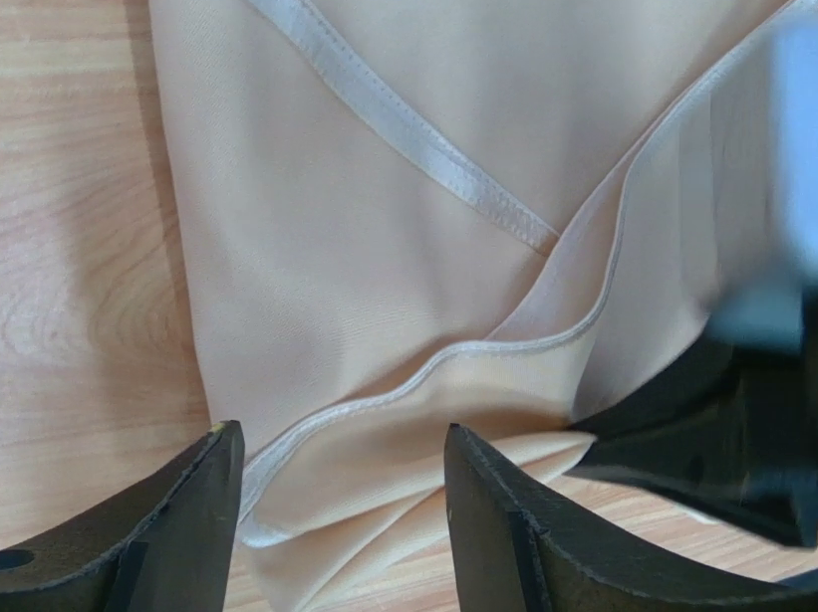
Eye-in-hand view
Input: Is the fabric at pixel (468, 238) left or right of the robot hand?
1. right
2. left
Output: 1
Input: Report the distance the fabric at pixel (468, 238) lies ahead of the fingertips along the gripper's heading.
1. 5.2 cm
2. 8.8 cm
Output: 2
